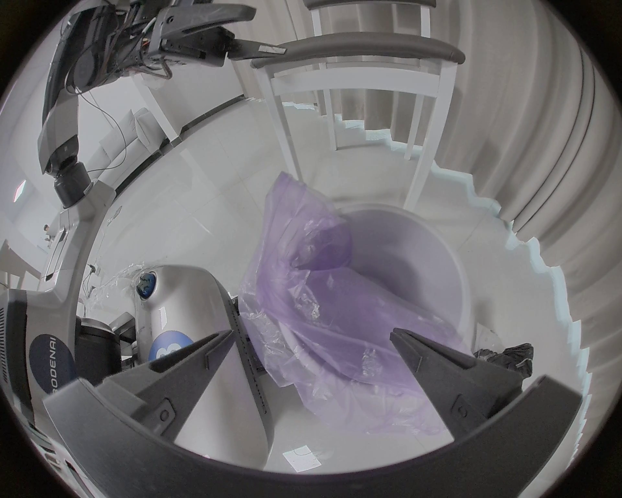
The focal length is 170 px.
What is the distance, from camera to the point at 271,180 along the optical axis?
68.6cm

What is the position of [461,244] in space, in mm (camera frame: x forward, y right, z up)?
(399, 453, 14)

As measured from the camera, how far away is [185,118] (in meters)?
1.71

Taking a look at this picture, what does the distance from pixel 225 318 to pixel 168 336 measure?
8.6 centimetres

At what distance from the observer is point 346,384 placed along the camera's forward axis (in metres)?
0.12

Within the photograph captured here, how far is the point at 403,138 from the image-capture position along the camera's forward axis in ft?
1.99

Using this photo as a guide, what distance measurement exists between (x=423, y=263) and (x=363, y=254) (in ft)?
0.38

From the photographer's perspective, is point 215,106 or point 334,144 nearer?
point 334,144

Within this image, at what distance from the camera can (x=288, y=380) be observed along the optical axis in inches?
5.71

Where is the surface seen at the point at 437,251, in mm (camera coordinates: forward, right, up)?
(189, 168, -3)

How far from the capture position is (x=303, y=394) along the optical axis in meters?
0.13

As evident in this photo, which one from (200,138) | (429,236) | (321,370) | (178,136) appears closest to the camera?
(321,370)

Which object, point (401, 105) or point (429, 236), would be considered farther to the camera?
point (401, 105)

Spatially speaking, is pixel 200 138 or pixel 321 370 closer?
pixel 321 370

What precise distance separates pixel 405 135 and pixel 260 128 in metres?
1.00

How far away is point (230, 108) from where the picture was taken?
1883 millimetres

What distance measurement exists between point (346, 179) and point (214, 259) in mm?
564

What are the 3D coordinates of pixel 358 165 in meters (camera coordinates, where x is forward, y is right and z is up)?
(0.634, 0.197, 0.345)

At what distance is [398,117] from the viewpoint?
551 mm

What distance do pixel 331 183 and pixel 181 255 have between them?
669mm

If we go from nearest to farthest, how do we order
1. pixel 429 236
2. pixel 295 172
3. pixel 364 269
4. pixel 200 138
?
pixel 429 236 → pixel 364 269 → pixel 295 172 → pixel 200 138

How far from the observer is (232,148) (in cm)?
97.6
